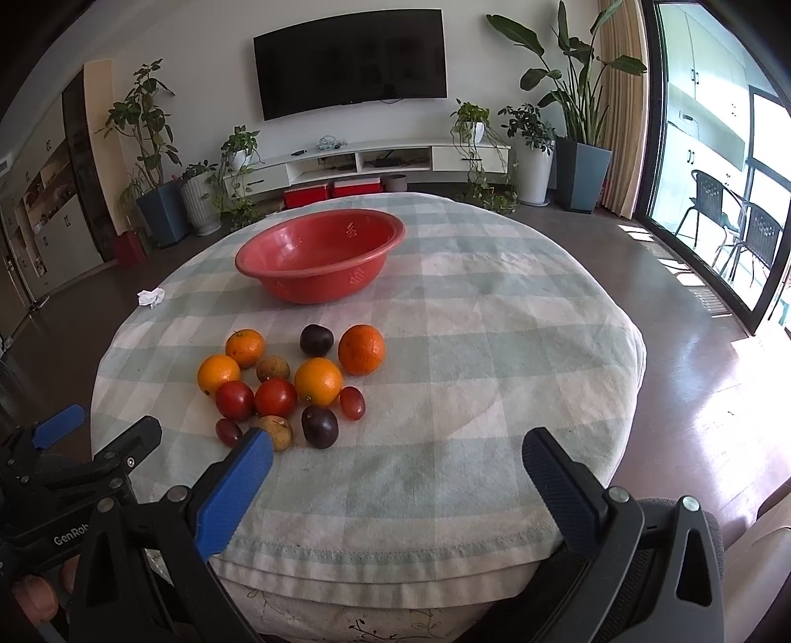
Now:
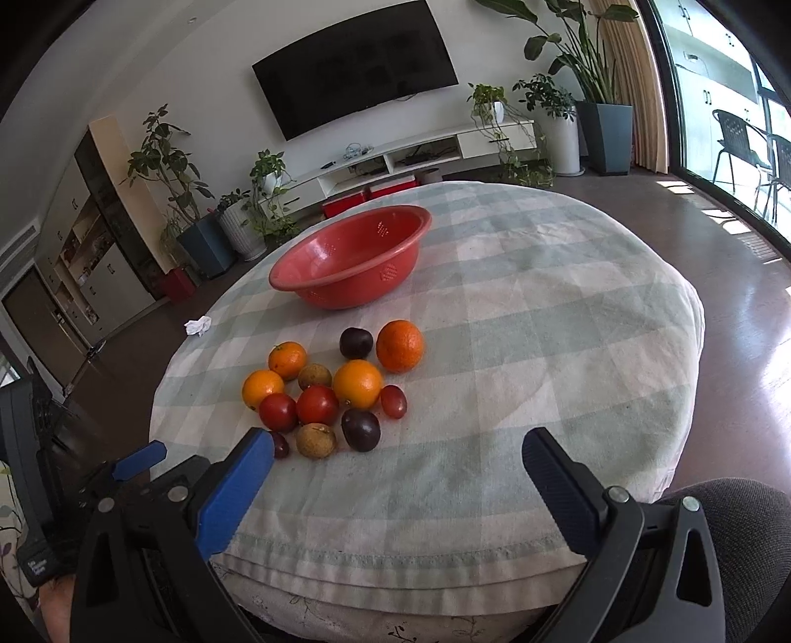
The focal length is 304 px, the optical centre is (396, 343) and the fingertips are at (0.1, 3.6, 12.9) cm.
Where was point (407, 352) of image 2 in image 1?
[370, 357]
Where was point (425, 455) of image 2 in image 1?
[382, 457]
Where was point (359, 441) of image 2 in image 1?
[319, 438]
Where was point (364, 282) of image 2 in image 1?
[331, 282]
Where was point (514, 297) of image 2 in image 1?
[473, 318]
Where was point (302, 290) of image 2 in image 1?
[267, 279]
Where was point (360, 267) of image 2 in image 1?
[331, 267]
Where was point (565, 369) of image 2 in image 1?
[515, 391]
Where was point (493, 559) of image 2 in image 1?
[448, 557]
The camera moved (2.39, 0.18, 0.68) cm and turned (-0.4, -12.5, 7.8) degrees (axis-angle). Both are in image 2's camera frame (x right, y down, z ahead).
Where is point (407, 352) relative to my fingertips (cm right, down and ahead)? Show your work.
In image 1: (370, 357)
Lens distortion: small
Corrected for the turn = (370, 357) rotated by (0.4, 12.5, -7.8) degrees = (438, 354)
Shift in x = 438 - 407 = 31 px
Pixels from centre = 438 - 396 = 42 px
Depth = (focal length * move right - pixels from centre * move ahead) / shift = (304 * 2.39 - 42 * 0.68) / 31 = (726.56 - 28.56) / 31 = 698 / 31 = 22.5 cm
Right of the camera = (x - centre x) * depth / focal length = (407 - 396) * 22.5 / 304 = 0.8 cm
Down from the camera = (y - centre y) * depth / focal length = (352 - 343) * 22.5 / 304 = 0.7 cm
From the fingertips = (right, down, depth) - fingertips = (0.8, 0.7, 22.5) - (0.1, 3.6, 12.9) = (0.7, -2.9, 9.6) cm
Between the fingers? no
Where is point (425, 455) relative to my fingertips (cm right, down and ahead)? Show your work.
In image 1: (382, 457)
Lens distortion: small
Corrected for the turn = (382, 457) rotated by (0.4, 12.5, -7.8) degrees = (464, 453)
Shift in x = 464 - 425 = 39 px
Pixels from centre = 464 - 396 = 68 px
Depth = (focal length * move right - pixels from centre * move ahead) / shift = (304 * 2.39 - 68 * 0.68) / 39 = (726.56 - 46.24) / 39 = 680.32 / 39 = 17.4 cm
Right of the camera ~ 1.8 cm
Down from the camera ~ 6.8 cm
From the fingertips = (right, down, depth) - fingertips = (1.8, 6.8, 17.4) - (0.1, 3.6, 12.9) = (1.7, 3.2, 4.5) cm
Between the fingers? no
